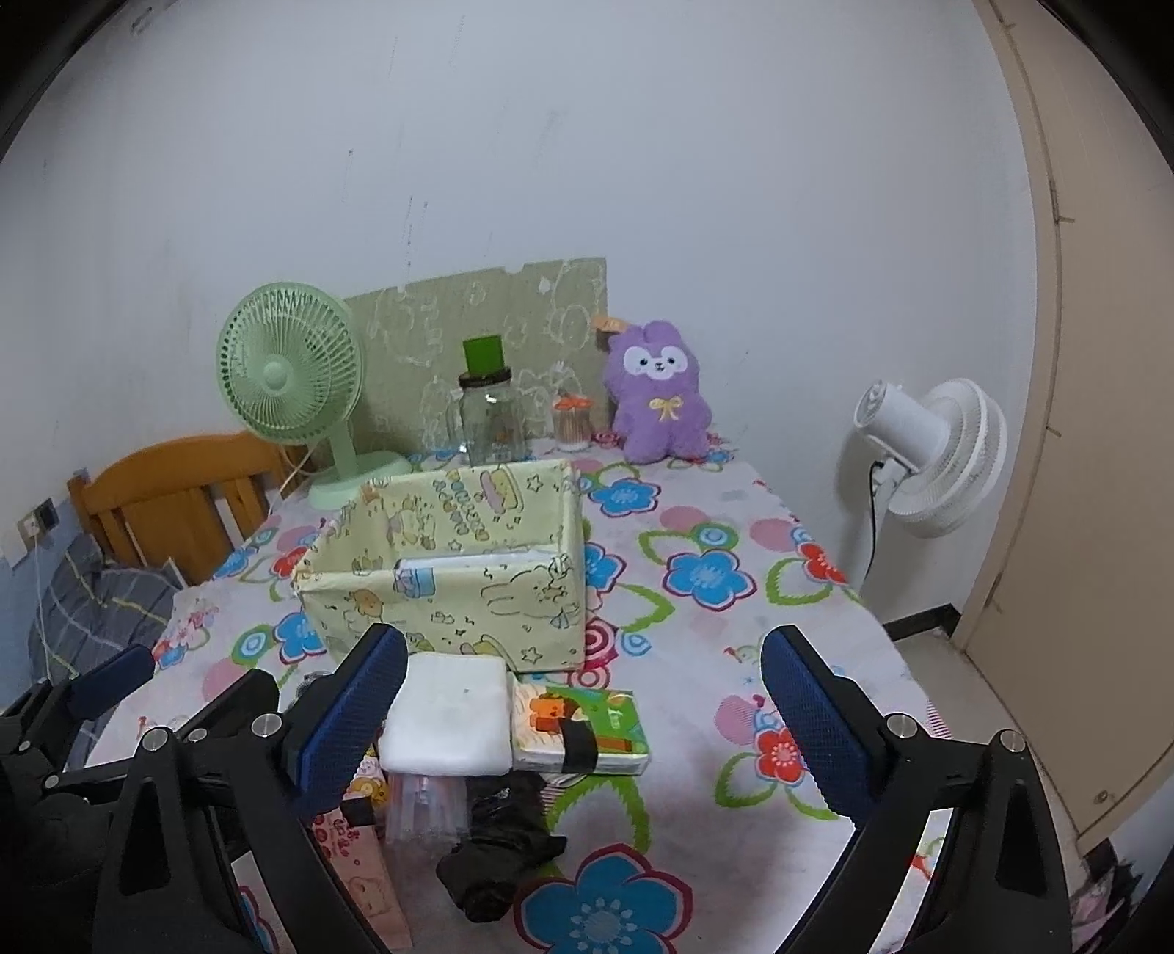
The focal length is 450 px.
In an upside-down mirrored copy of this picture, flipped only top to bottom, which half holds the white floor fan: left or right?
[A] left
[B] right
B
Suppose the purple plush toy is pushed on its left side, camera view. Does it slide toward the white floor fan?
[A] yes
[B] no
A
